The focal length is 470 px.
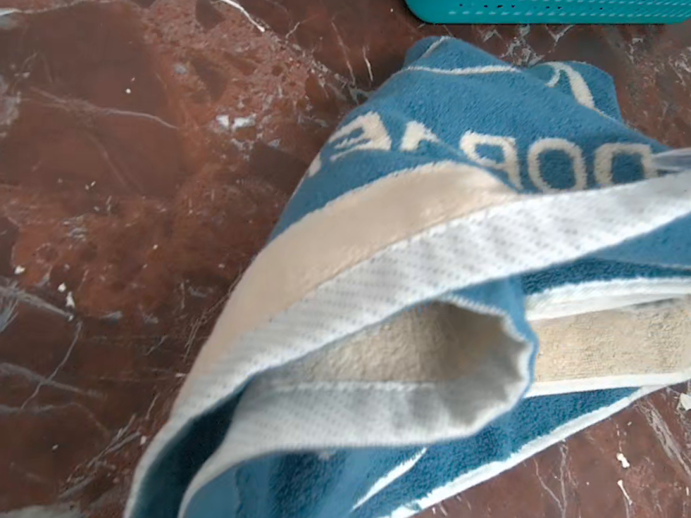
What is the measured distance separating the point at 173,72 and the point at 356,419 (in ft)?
0.59

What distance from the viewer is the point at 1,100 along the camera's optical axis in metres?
0.19

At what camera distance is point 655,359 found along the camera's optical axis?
26.6 cm

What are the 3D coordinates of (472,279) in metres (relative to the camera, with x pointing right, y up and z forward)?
(0.031, -0.005, 0.119)

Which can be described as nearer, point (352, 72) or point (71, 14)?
point (71, 14)

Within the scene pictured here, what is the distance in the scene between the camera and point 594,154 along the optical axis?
19.6 centimetres

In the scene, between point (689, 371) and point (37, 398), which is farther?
point (689, 371)

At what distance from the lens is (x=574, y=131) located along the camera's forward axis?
0.20 meters

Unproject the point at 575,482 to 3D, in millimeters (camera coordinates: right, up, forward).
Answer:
(114, -105, 236)

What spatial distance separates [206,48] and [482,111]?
134mm

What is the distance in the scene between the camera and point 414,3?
0.29 m

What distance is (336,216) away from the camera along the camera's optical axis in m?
0.14

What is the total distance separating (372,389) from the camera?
123mm

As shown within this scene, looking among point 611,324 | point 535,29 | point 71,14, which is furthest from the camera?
point 535,29

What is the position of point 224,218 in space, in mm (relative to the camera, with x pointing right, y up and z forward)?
(-54, 16, 210)

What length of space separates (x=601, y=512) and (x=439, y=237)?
0.20m

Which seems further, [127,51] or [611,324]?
[611,324]

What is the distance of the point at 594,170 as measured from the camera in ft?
0.63

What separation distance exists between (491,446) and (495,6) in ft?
0.79

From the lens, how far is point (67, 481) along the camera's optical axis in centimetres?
15.3

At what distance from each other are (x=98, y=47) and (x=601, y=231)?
0.697 feet

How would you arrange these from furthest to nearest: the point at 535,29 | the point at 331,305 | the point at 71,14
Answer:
the point at 535,29, the point at 71,14, the point at 331,305

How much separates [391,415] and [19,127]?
0.18m
